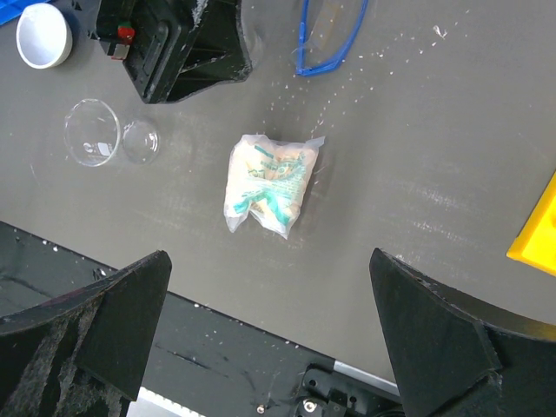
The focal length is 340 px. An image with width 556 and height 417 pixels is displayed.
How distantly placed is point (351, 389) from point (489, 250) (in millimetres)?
180

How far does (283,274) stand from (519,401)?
0.28m

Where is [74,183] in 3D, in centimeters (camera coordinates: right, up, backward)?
(-23.1, 3.1, -38.3)

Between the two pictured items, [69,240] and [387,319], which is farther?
[69,240]

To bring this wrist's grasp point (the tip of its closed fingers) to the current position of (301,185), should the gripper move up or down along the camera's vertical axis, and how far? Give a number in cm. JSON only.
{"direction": "up", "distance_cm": 4.2}

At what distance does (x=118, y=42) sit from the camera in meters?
0.17

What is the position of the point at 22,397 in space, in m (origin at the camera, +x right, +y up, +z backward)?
(-0.048, -0.035, -0.063)

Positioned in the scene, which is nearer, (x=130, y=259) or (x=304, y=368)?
(x=304, y=368)

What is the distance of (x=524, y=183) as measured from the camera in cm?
28.2

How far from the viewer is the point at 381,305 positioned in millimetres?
134

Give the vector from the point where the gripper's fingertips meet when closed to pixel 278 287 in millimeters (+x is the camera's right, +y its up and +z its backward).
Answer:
(4, -55, -189)

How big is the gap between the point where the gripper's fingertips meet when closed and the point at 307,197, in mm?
181

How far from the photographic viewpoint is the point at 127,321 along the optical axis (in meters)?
0.11

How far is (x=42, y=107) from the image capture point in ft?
1.26

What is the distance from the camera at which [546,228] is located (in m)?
0.27

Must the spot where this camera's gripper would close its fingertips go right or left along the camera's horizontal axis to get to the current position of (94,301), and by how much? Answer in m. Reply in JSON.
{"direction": "left", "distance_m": 0.044}

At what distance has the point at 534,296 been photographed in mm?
287

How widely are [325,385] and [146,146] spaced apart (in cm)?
30.2

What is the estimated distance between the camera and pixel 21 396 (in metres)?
0.06

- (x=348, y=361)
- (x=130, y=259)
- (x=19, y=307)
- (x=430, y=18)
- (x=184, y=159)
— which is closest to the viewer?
(x=430, y=18)

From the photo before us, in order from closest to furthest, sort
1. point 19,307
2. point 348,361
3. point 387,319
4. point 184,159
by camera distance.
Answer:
point 387,319 < point 348,361 < point 184,159 < point 19,307

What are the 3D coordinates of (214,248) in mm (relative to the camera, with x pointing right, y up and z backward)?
(-65, -38, -350)

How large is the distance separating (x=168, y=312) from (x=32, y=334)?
1.050 ft

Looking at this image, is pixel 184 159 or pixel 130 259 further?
pixel 130 259

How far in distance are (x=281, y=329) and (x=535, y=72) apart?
0.32 metres

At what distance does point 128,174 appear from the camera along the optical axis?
1.201 ft

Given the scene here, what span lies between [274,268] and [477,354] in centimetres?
27.0
